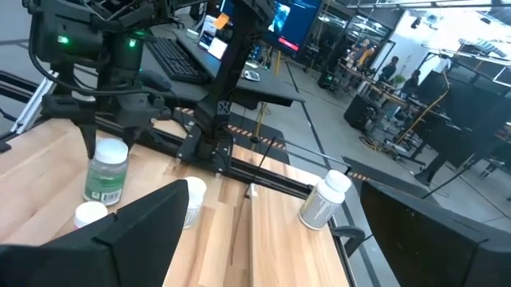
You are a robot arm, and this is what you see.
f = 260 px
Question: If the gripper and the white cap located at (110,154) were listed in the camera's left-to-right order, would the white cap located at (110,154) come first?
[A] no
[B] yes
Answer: B

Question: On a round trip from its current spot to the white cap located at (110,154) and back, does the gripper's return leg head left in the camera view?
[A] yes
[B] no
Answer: B

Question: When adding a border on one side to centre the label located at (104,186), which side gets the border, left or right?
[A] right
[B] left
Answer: B

